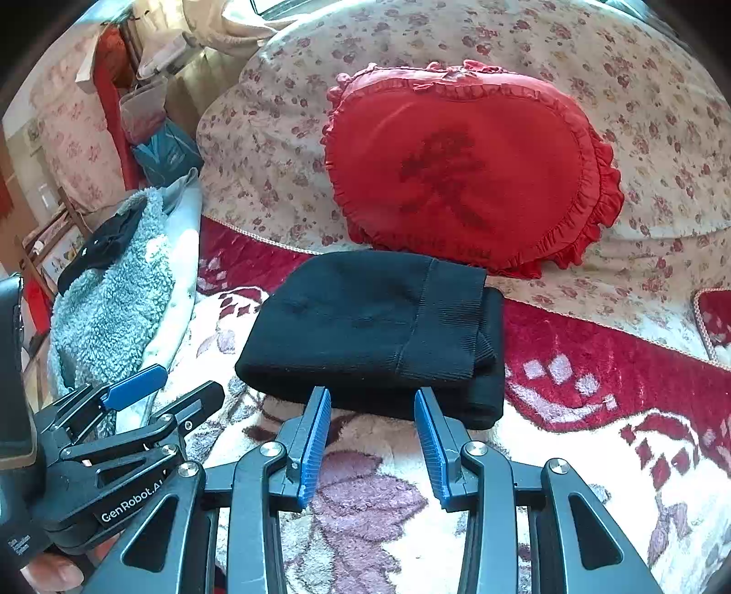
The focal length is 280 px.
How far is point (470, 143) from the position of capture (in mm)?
260

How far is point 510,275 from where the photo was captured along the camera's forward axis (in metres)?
0.35

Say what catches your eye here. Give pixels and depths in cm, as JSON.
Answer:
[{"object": "red heart-shaped frilled cushion", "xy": [466, 169], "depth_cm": 28.0}, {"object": "black pants", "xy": [375, 329], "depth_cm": 22.3}]

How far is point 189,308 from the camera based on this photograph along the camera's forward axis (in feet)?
1.26

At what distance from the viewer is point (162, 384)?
0.17 metres

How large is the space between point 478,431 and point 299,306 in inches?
7.04

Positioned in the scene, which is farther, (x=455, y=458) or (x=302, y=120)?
(x=302, y=120)

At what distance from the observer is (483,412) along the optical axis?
6.78 inches

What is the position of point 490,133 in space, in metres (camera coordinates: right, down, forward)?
(0.141, -0.218, 0.246)

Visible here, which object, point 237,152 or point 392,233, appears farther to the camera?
point 237,152

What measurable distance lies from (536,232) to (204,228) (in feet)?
1.87

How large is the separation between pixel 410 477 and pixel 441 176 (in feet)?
1.04

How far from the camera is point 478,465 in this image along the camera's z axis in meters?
0.07

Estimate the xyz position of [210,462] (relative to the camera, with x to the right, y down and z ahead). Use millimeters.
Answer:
(-151, 133, 216)

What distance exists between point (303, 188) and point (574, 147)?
1.569ft

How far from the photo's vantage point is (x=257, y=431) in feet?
0.75

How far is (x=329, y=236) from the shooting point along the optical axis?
1.721ft

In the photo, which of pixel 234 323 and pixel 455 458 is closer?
pixel 455 458
